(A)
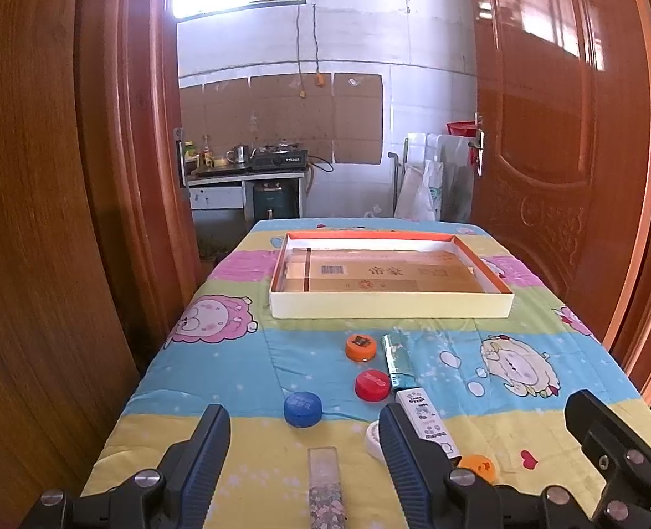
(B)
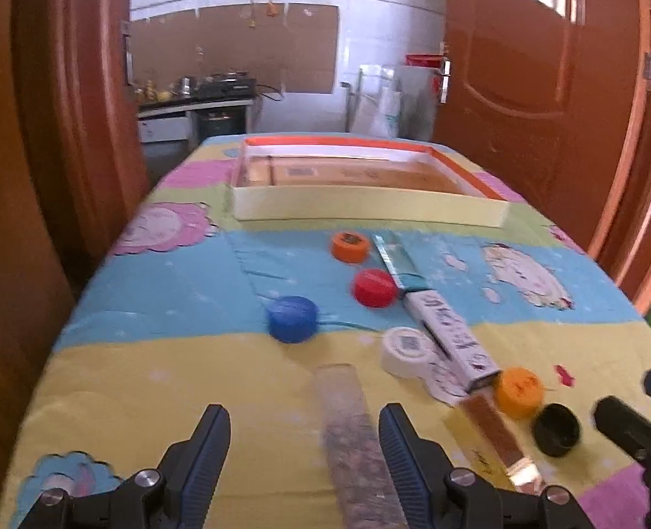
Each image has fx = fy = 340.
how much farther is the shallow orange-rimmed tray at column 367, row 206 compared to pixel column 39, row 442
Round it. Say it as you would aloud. Twenty-two centimetres
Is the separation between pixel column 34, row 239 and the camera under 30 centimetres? Yes
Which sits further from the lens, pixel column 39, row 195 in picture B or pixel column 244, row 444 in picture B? Pixel column 39, row 195 in picture B
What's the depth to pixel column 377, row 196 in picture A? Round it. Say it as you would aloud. Two hundred thirty-four centimetres
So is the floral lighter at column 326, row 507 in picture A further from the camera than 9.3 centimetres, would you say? Yes
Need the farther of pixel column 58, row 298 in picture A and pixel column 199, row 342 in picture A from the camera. Pixel column 199, row 342 in picture A
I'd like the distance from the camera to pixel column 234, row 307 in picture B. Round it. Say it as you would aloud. Twenty-one centimetres
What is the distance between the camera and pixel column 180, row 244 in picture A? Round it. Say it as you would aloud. Forty-two centimetres
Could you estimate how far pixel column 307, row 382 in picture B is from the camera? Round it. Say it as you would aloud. Sixteen centimetres
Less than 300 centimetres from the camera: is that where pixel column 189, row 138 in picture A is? Yes
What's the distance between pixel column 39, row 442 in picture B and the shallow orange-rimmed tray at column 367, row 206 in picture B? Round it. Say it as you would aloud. Thirty-two centimetres
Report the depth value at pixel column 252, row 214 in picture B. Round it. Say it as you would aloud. Thirty-one centimetres
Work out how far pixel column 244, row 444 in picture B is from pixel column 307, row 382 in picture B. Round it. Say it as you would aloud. Five centimetres
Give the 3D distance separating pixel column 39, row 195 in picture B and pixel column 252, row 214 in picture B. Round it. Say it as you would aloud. Twenty-two centimetres
